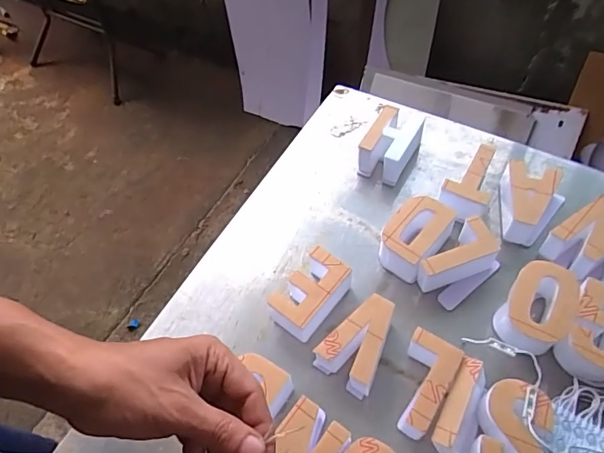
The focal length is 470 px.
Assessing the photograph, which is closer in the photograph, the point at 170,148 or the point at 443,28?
the point at 443,28

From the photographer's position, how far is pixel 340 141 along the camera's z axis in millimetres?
656

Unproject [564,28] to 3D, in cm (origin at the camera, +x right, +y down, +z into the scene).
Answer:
(62.7, -47.3, 113.3)

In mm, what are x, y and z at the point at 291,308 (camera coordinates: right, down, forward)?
(-10, 82, 476)

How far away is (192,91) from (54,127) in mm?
586

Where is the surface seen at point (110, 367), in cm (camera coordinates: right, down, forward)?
(-11.2, 8.2, 27.7)

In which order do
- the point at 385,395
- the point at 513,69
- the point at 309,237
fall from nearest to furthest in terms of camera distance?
the point at 385,395, the point at 309,237, the point at 513,69

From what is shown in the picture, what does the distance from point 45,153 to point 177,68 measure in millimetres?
619

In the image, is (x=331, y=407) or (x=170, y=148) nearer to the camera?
(x=331, y=407)

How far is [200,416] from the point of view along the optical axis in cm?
28.0

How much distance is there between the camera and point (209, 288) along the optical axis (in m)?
0.55

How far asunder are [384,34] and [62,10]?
1566 millimetres

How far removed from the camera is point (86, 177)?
1740 mm

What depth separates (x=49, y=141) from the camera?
186.3 centimetres

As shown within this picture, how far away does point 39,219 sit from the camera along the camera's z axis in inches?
63.89

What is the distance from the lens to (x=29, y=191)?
1.72 metres

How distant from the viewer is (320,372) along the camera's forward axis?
1.585 feet

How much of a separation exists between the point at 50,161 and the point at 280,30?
3.267 ft

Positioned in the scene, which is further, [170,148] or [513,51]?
[170,148]

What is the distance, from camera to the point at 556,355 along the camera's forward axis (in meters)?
0.46

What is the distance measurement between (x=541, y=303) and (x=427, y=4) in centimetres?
96.2

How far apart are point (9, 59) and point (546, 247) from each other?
8.449ft

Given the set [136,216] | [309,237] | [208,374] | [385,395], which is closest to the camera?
[208,374]
